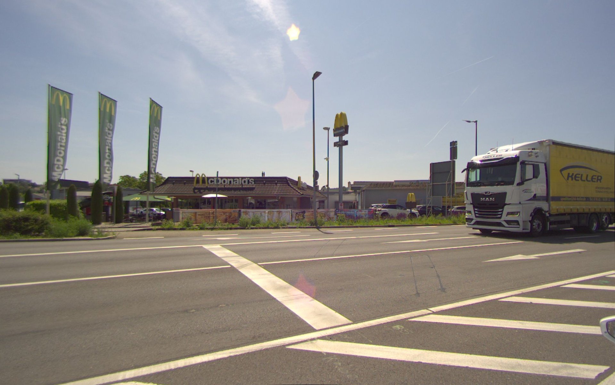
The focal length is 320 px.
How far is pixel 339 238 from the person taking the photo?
12798 mm

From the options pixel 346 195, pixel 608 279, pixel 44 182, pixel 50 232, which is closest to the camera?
pixel 608 279

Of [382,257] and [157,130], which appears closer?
[382,257]

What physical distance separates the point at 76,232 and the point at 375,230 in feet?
43.6

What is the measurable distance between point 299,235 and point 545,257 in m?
8.77

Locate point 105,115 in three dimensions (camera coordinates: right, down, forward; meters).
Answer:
(-15.05, -5.64, 23.20)

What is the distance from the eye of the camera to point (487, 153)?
14.4m

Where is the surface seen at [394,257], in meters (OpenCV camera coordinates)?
(2.19, 1.56, 8.15)

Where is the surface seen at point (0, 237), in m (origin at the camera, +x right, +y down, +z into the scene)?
(-11.39, 1.50, 11.60)

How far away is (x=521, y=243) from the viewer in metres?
11.0

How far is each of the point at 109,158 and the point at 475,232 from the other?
24686mm

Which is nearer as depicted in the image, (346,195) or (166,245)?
(166,245)

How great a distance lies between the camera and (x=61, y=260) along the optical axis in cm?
772

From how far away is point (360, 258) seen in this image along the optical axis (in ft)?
26.1

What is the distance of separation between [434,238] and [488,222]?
306 cm

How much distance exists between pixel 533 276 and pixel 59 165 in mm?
27366

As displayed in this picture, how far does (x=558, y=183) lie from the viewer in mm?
13965

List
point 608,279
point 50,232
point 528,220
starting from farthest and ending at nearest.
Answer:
point 528,220
point 50,232
point 608,279

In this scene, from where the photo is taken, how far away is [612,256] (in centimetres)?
858

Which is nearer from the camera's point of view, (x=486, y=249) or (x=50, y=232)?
(x=486, y=249)

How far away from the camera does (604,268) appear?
281 inches

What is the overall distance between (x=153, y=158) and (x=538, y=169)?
24.5 m

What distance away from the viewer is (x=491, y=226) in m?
13.5
